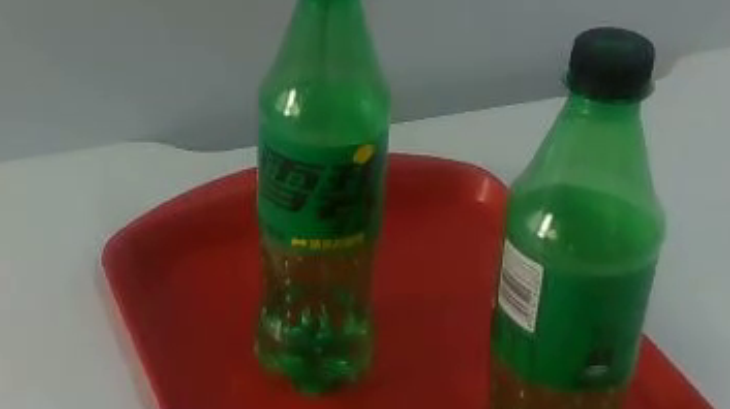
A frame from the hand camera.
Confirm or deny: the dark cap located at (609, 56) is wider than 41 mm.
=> no
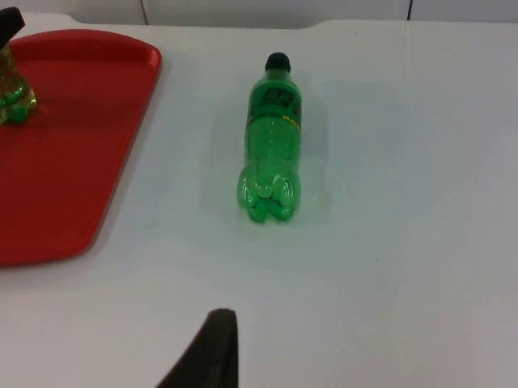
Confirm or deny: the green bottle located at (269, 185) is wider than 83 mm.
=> no
